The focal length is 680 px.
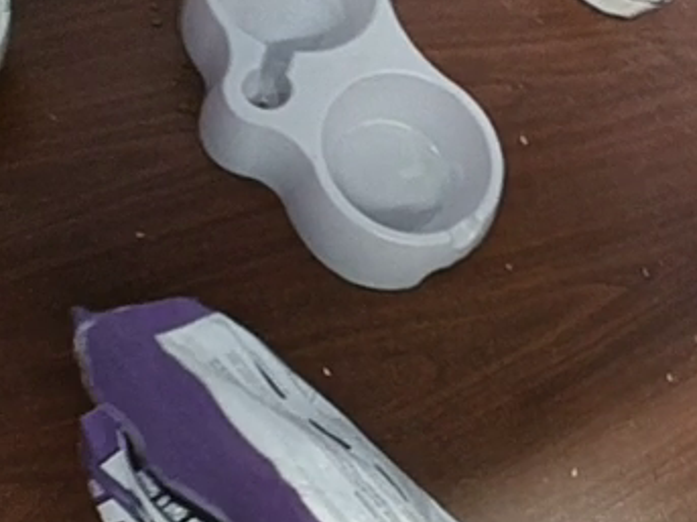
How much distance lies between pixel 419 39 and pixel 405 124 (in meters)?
0.09

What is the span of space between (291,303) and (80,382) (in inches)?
5.84

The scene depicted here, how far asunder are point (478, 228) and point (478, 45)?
0.20 m

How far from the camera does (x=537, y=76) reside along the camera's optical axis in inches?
22.39

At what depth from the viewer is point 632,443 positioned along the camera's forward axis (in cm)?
48.1

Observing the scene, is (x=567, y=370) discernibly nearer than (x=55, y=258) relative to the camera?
No

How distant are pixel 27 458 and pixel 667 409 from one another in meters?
0.47

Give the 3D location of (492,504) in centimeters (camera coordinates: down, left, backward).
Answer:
(16.8, -9.6, -44.2)

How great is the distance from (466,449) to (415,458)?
0.04 metres

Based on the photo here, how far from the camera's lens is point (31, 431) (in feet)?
1.27

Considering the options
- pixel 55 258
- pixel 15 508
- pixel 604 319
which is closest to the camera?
pixel 15 508

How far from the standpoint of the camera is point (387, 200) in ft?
1.61

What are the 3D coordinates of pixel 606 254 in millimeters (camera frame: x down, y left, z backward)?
(-4, -209, -528)

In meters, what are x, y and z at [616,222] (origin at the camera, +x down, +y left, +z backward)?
(-0.032, -0.224, -0.540)

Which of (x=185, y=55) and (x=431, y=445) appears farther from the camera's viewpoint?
(x=185, y=55)

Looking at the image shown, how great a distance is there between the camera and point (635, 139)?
1.890ft

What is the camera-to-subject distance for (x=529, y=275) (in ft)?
1.65

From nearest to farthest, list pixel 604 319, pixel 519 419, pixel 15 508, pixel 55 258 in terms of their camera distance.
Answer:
pixel 15 508
pixel 55 258
pixel 519 419
pixel 604 319

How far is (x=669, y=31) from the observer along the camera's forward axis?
0.64m

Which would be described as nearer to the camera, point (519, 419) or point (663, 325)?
point (519, 419)

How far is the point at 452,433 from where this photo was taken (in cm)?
45.2

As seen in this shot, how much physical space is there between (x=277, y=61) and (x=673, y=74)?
416 millimetres

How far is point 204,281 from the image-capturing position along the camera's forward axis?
0.44 meters
